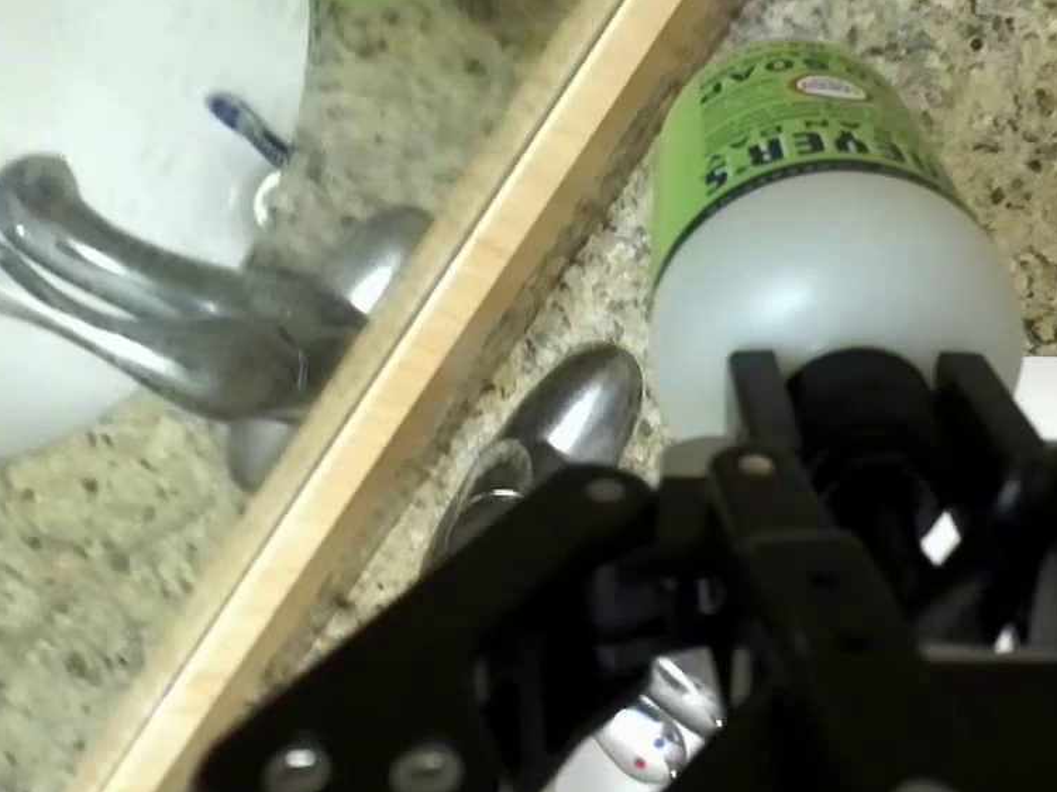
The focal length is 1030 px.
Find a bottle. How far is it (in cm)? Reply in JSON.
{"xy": [823, 252], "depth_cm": 17.3}
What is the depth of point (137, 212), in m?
0.495
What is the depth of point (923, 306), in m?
0.171
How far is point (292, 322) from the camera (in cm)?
43.8
